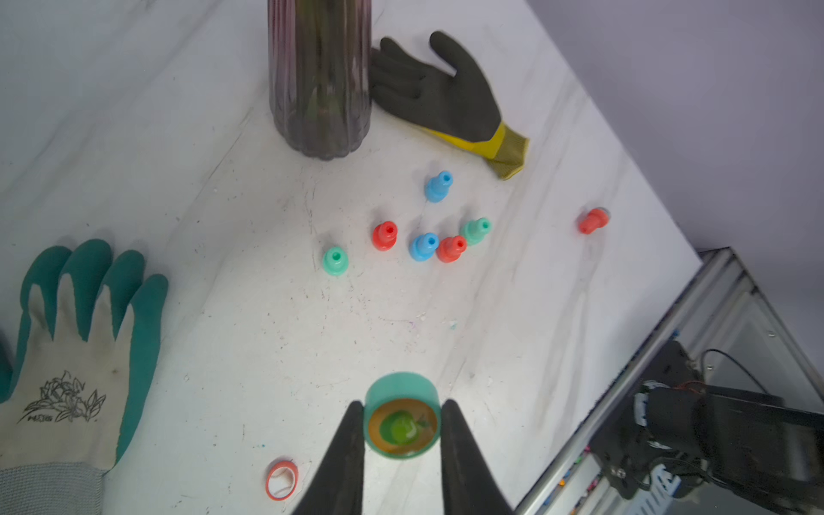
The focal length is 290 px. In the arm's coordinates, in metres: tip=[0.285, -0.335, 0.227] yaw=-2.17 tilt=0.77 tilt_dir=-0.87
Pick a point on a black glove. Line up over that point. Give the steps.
Black glove: pixel (450, 104)
Going straight down, the gripper lands at: (405, 417)
Error right in the picture ~ 0.105 m
Error up in the picture ~ 0.292 m
Picture right, in the arm's axes = (cos(yaw), sin(yaw)) = (cos(-2.17), sin(-2.17)) = (-0.564, -0.826)
Picture up, in the arm's axes = (-sin(yaw), cos(yaw)) = (0.826, -0.564)
Move = error right * picture right + error up * picture up = 0.105 * (-0.564, -0.826) + 0.292 * (0.826, -0.564) = (0.182, -0.251) m
New position = tip + move = (0.285, -0.335) + (0.182, -0.251) = (0.467, -0.586) m
Distance to move = sqrt(0.182**2 + (-0.251)**2) = 0.310 m
Lined up to begin with (within 0.02 m)? 0.310 >= 0.02, so no
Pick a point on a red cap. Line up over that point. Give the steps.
Red cap: pixel (453, 245)
Going straight down, the gripper lands at: (405, 417)
Error right in the picture ~ 0.097 m
Error up in the picture ~ 0.113 m
Picture right, in the arm's axes = (cos(yaw), sin(yaw)) = (cos(-2.17), sin(-2.17)) = (-0.564, -0.826)
Picture up, in the arm's axes = (-sin(yaw), cos(yaw)) = (0.826, -0.564)
Move = error right * picture right + error up * picture up = 0.097 * (-0.564, -0.826) + 0.113 * (0.826, -0.564) = (0.039, -0.144) m
New position = tip + move = (0.285, -0.335) + (0.039, -0.144) = (0.324, -0.479) m
Distance to move = sqrt(0.039**2 + (-0.144)**2) = 0.149 m
Lined up to begin with (within 0.02 m)? 0.149 >= 0.02, so no
